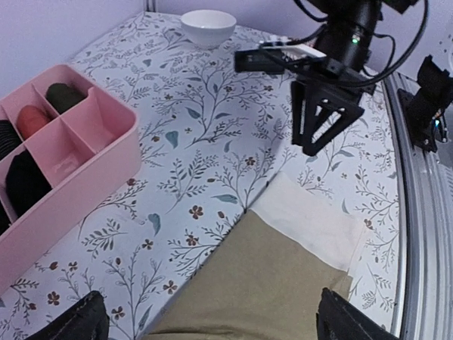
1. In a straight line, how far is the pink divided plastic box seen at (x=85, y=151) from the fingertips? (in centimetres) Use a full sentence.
The pink divided plastic box seen at (x=85, y=151) is located 26.1 centimetres from the end effector's fingertips.
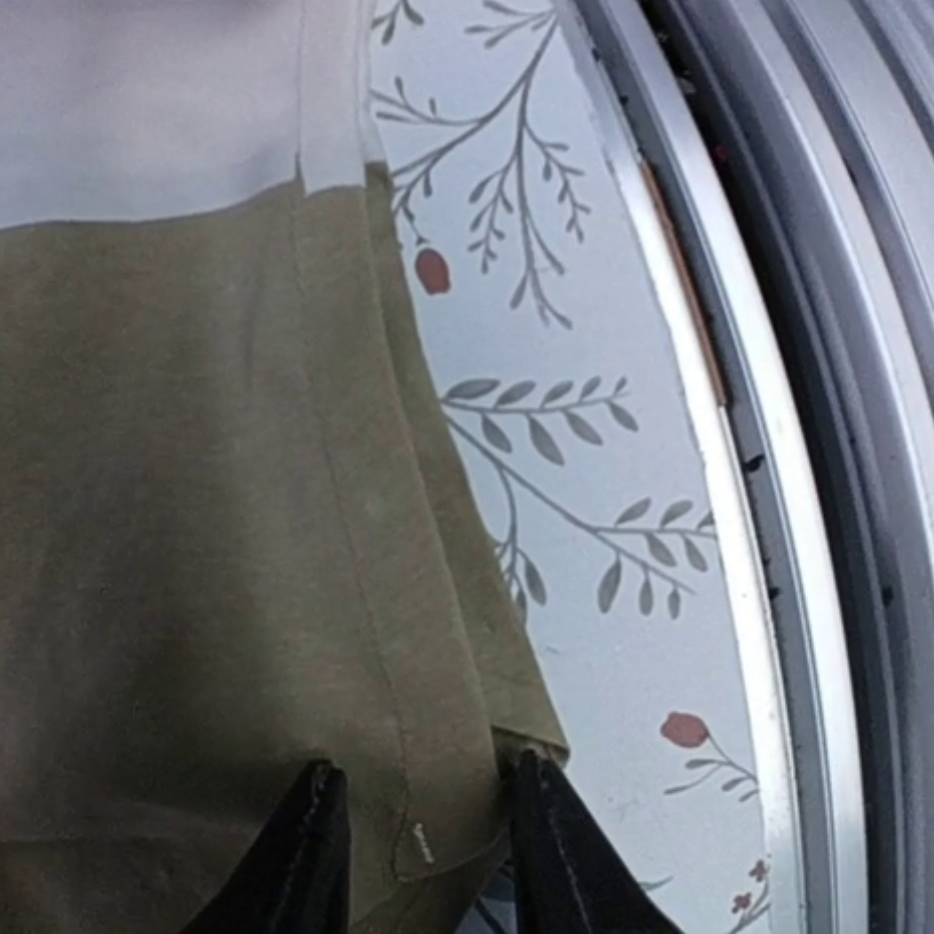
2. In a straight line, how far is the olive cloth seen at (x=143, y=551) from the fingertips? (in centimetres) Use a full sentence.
The olive cloth seen at (x=143, y=551) is located 5.7 centimetres from the end effector's fingertips.
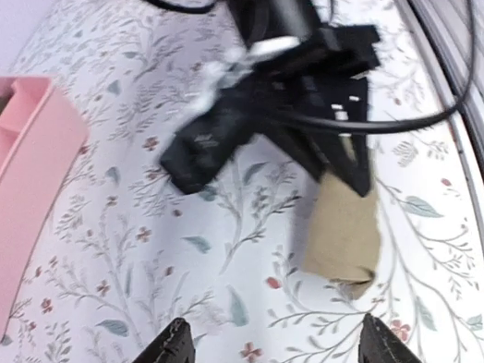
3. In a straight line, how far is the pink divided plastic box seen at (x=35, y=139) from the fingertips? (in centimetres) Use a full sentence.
The pink divided plastic box seen at (x=35, y=139) is located 28.6 centimetres from the end effector's fingertips.
